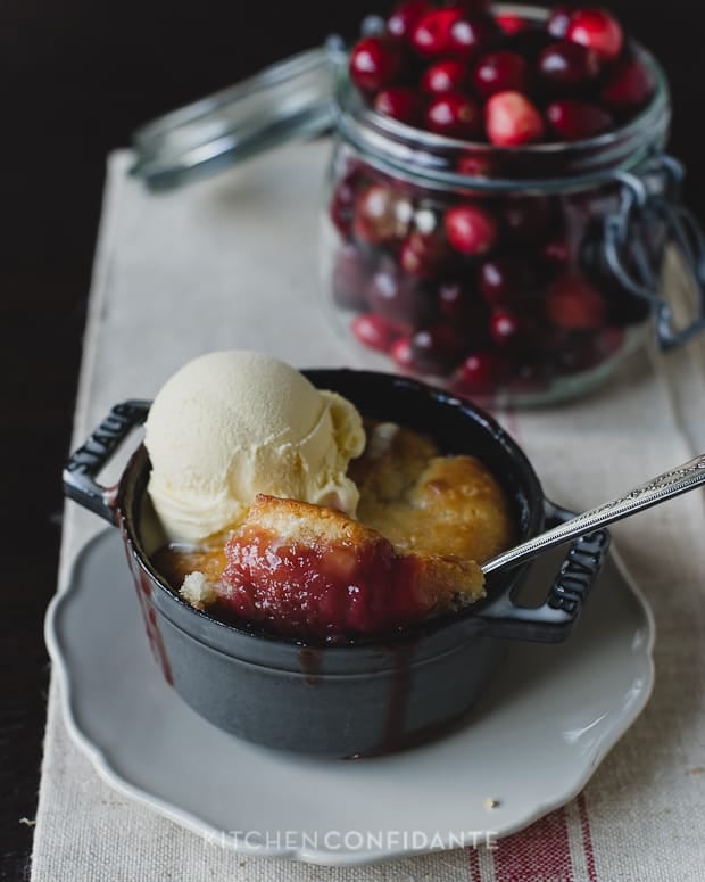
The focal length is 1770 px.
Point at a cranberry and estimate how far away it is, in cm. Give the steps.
Location: (567, 65)
Endpoints: (538, 66), (599, 65)
Span in the image = sqrt((599 - 538)**2 + (66 - 65)**2) = 61 px
Real span ~ 1.8 cm
Depth = focal length * real span / span in the image = 1770 * 1.8 / 61 = 52.2 cm
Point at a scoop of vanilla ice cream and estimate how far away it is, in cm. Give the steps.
Location: (245, 442)
Endpoints: (149, 455), (361, 426)
Span in the image = sqrt((361 - 149)**2 + (455 - 426)**2) = 214 px
Real span ~ 5.3 cm
Depth = focal length * real span / span in the image = 1770 * 5.3 / 214 = 43.8 cm
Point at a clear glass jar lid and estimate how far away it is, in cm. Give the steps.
Location: (240, 121)
Endpoints: (131, 171), (345, 62)
Span in the image = sqrt((345 - 131)**2 + (171 - 62)**2) = 240 px
Real span ~ 8.7 cm
Depth = focal length * real span / span in the image = 1770 * 8.7 / 240 = 64.2 cm
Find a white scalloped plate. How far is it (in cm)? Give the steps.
Location: (341, 794)
Endpoints: (68, 726), (619, 735)
Span in the image = sqrt((619 - 68)**2 + (735 - 726)**2) = 551 px
Real span ~ 13.4 cm
Depth = focal length * real span / span in the image = 1770 * 13.4 / 551 = 43.0 cm
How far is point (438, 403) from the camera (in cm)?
47.7
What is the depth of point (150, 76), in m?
0.753
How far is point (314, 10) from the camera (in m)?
0.808
